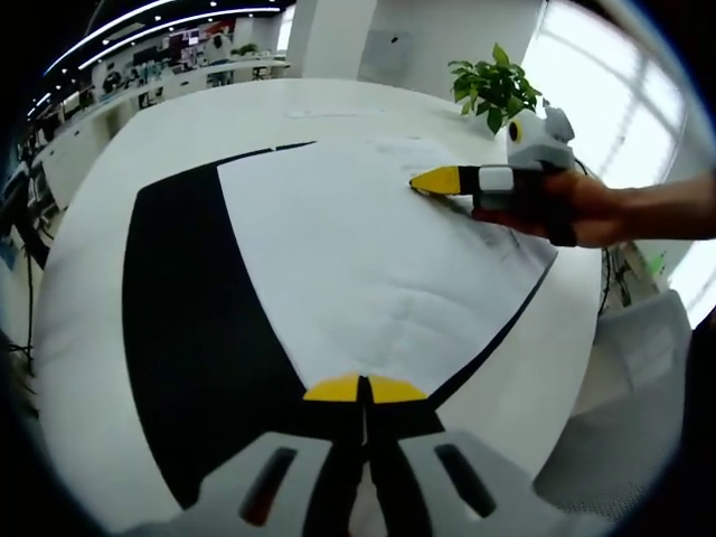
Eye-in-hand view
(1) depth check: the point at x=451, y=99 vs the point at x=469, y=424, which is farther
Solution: point at x=451, y=99
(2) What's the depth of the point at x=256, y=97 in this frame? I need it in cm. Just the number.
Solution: 44.2
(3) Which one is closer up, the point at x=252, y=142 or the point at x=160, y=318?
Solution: point at x=160, y=318
